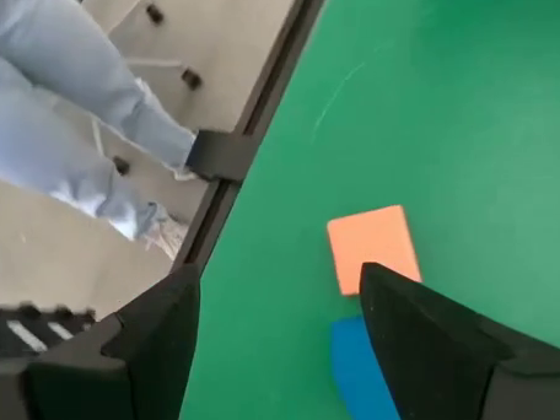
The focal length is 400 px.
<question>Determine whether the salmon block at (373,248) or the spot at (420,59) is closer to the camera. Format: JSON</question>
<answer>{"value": "salmon block at (373,248)"}</answer>
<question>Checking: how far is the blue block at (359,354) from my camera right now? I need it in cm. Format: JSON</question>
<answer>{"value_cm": 15.4}</answer>
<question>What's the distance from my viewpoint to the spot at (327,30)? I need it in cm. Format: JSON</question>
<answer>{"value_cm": 22.2}</answer>
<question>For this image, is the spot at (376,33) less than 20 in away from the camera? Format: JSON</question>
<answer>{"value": true}</answer>
